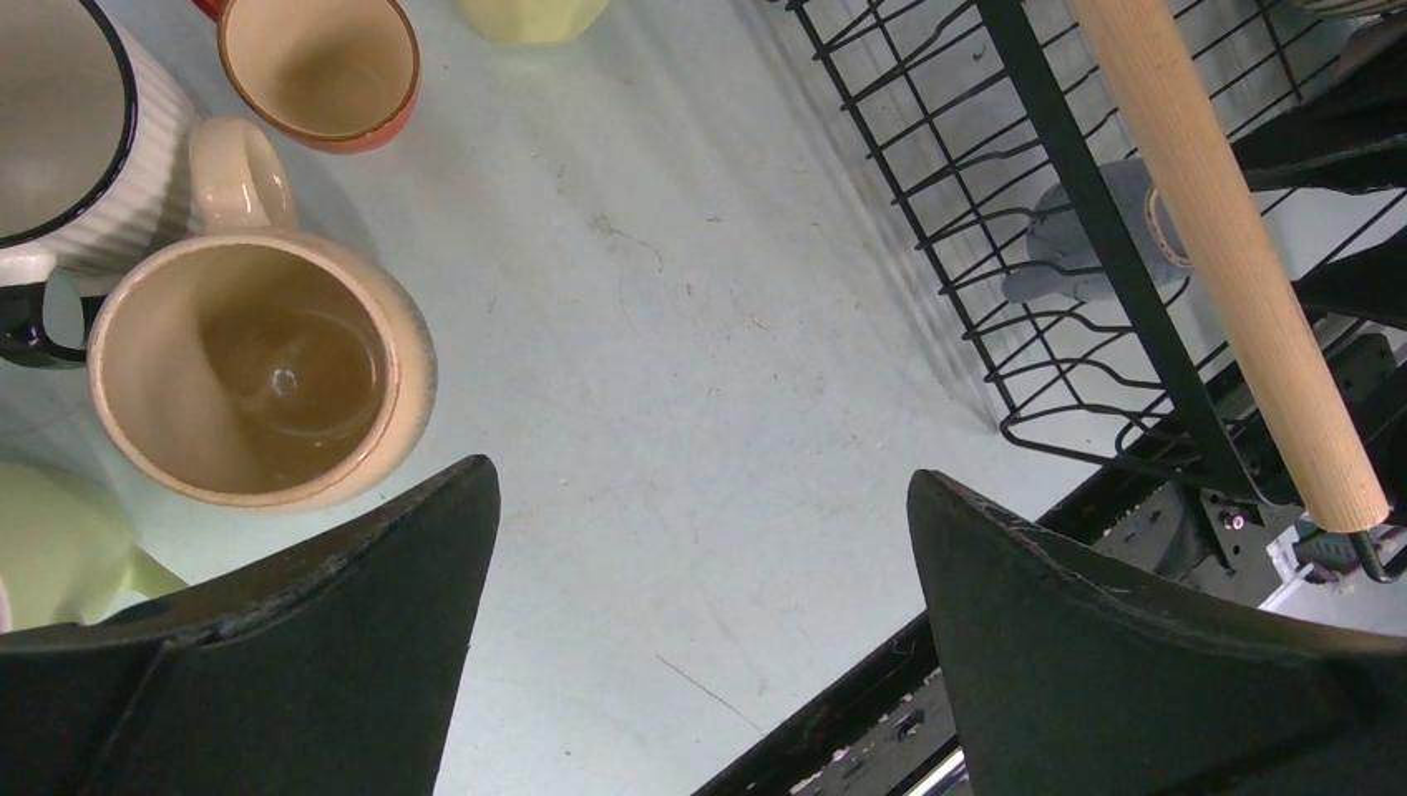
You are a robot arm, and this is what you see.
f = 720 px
How wide is the tan mug seen at (261, 355) from the gripper's point of view, in millimetres? Roughly is fine. Digits only. Answer: 88
what depth is the small orange-red cup at
(in millimetres) Roughly is fine. Digits only. Answer: 287
